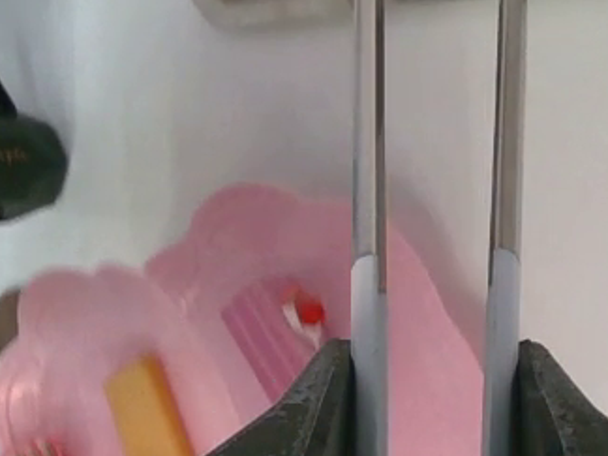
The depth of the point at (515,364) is 0.122 metres.
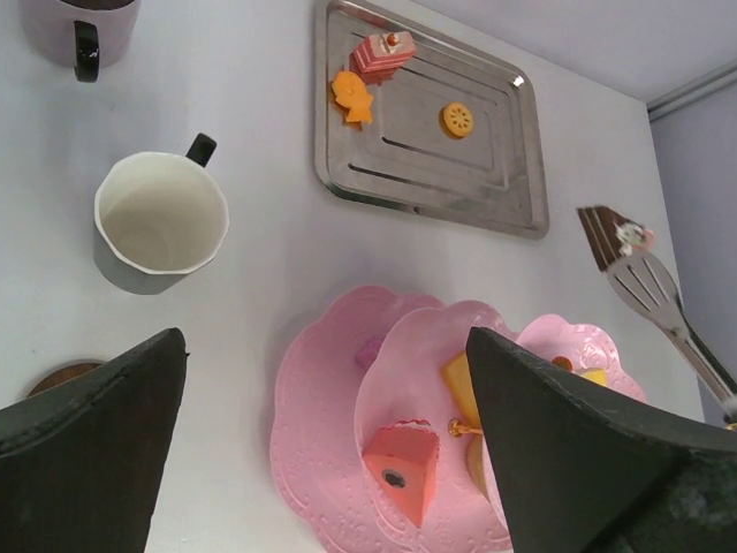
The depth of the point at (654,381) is 0.745 metres.
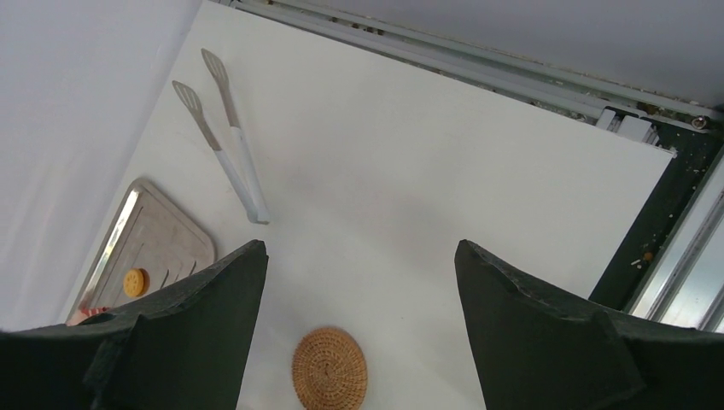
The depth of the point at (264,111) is 0.521 metres.
